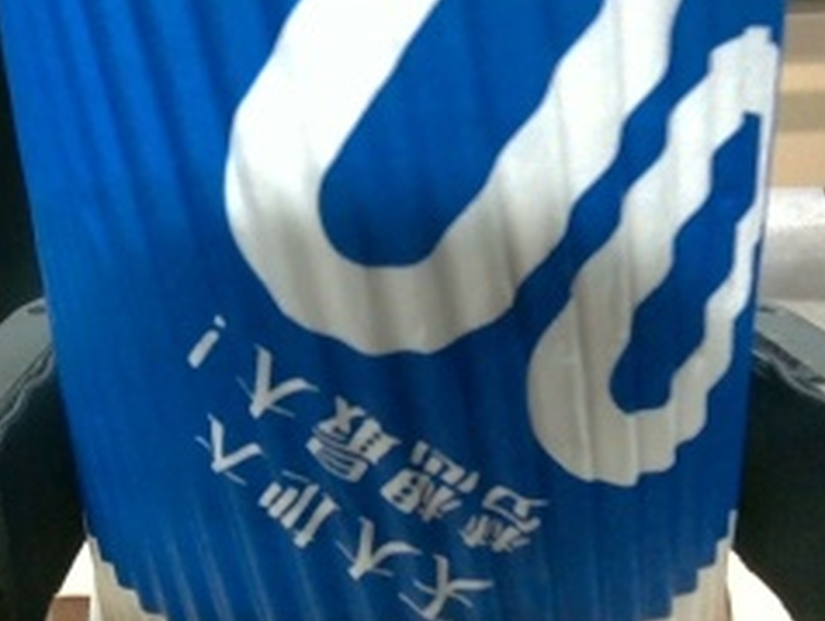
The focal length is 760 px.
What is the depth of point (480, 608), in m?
0.059
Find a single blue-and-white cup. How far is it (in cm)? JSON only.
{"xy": [379, 272], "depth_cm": 5.0}
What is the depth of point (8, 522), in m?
0.069
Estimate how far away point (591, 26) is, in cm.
4.6
